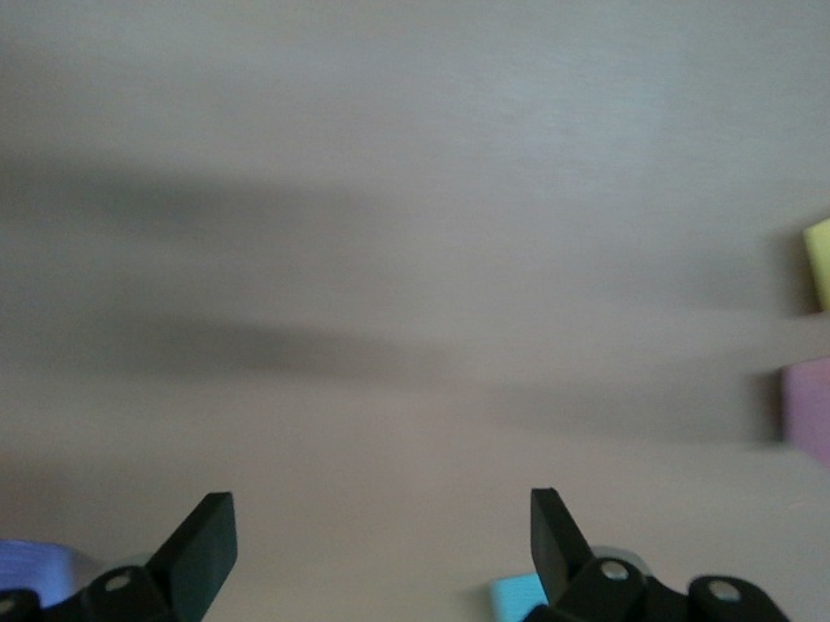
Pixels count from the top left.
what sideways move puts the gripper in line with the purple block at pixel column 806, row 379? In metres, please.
Best guess: 0.264 metres right.
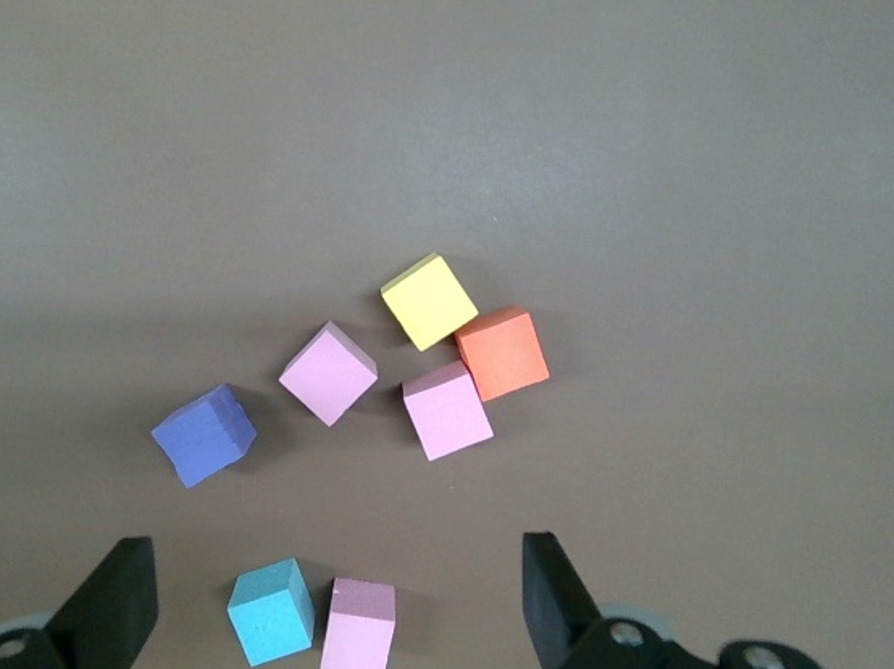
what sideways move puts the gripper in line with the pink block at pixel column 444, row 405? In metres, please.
Best guess: 0.067 metres right.
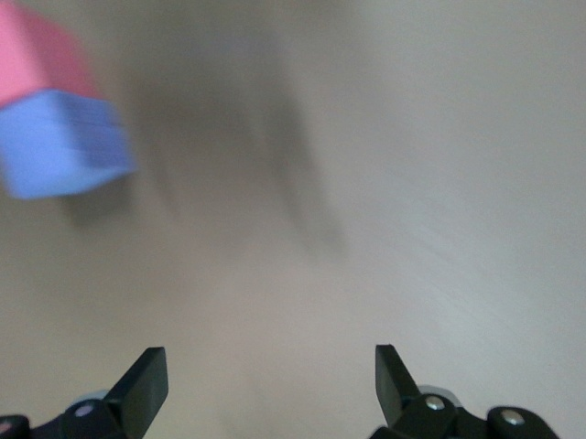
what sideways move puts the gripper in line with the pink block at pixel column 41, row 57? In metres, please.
Best guess: 0.170 metres left.
